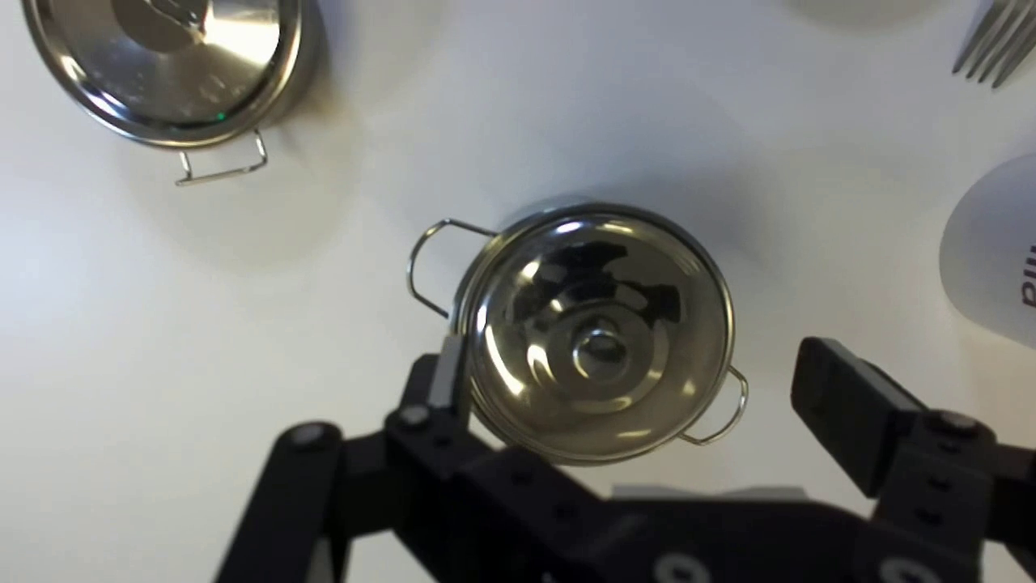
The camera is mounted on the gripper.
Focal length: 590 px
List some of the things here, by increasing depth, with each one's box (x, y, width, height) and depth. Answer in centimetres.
stainless steel pot: [407, 203, 342, 262], 18.7 cm
stainless steel pot: [23, 0, 300, 185], 21.4 cm
white cup: [940, 155, 96, 193], 22.2 cm

